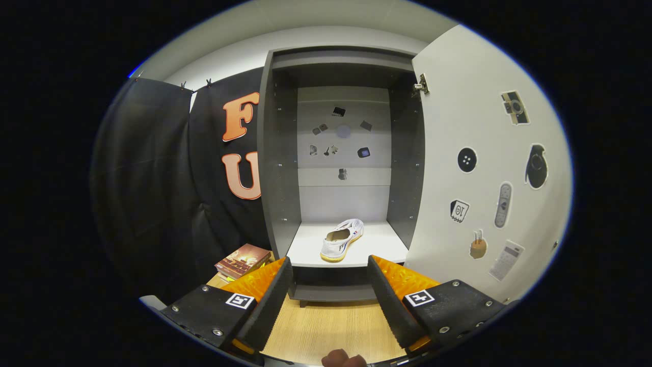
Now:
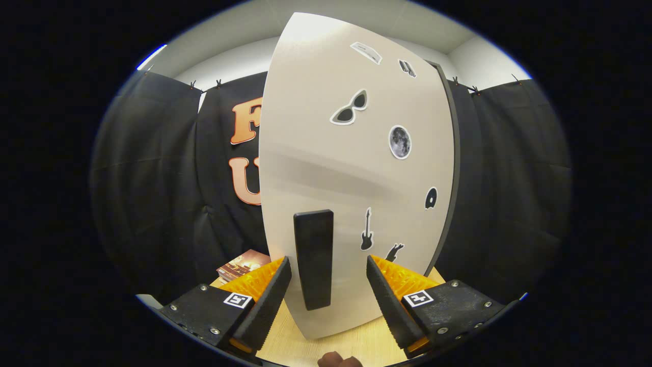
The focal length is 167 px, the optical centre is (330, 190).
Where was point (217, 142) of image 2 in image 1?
[210, 140]
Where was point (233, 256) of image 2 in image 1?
[230, 251]
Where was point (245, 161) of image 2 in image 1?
[237, 157]
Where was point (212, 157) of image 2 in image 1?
[205, 155]
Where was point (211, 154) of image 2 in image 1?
[204, 152]
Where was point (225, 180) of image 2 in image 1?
[219, 177]
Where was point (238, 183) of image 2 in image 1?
[231, 179]
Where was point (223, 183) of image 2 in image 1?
[217, 180]
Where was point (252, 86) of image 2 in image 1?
[242, 83]
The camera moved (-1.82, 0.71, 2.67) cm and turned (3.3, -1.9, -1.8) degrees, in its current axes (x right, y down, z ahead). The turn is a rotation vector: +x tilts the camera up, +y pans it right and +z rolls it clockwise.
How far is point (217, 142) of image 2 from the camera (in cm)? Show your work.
Match in image 1: (210, 140)
Lens distortion: too large to triangulate
Estimated depth ≈ 81.2 cm
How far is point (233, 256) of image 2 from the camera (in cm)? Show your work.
Match in image 1: (230, 251)
Lens distortion: too large to triangulate
Estimated depth ≈ 89.5 cm
